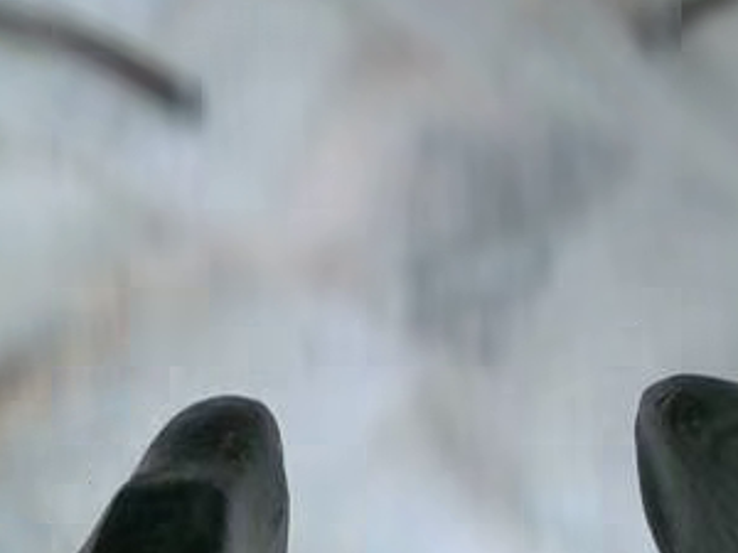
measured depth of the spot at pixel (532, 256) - 82.9 centimeters.
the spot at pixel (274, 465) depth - 9.7 centimeters.
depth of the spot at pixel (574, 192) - 85.4 centimeters.
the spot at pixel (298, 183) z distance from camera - 84.1 centimeters.
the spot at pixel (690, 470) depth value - 8.7 centimeters.
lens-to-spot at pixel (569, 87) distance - 89.7 centimeters.
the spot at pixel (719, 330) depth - 81.7 centimeters.
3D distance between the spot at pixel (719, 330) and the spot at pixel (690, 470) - 77.5 centimeters.
